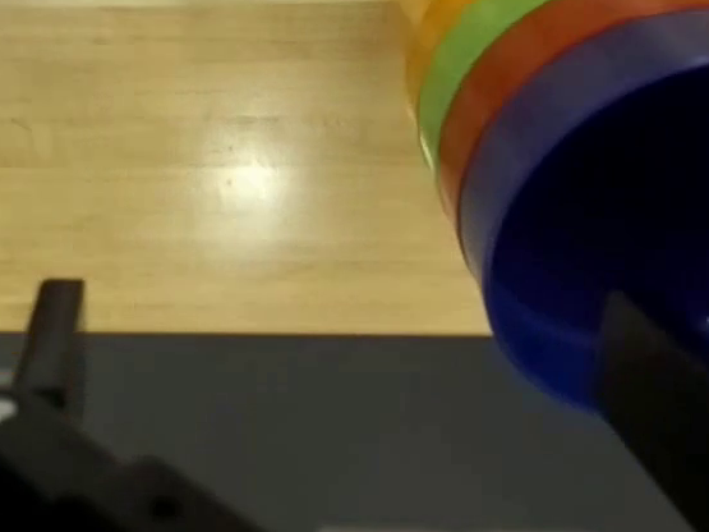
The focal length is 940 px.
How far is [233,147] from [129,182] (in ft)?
0.170

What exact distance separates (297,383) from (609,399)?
150.0 cm

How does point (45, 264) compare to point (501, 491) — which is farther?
point (501, 491)

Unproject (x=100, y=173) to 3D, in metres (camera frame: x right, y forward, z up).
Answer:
(-0.118, 0.423, 0.043)

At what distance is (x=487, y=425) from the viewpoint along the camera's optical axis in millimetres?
1737

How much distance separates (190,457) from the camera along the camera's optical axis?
67.87 inches

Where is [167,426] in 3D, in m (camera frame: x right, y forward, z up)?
(-0.337, 1.678, -0.291)

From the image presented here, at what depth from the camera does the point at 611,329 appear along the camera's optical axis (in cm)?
16.9

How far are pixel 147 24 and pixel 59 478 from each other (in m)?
0.322

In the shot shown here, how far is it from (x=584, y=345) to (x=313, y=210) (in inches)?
8.59

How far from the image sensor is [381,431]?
67.92 inches

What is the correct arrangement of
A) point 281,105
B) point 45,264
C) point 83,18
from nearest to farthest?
point 83,18, point 281,105, point 45,264

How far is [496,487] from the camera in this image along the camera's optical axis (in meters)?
1.820

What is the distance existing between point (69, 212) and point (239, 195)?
8.2 centimetres

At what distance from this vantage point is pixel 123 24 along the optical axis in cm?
38.8

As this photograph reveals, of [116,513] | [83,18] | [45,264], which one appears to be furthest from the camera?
[45,264]

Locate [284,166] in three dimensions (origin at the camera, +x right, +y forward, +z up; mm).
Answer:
(-32, 431, 46)

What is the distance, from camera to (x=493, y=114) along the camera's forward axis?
217 mm

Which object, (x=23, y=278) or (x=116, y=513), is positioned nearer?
(x=116, y=513)

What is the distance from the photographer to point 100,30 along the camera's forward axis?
388 millimetres

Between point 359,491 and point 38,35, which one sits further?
point 359,491

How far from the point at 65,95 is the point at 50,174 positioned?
0.041 m

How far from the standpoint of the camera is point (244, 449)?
5.649ft
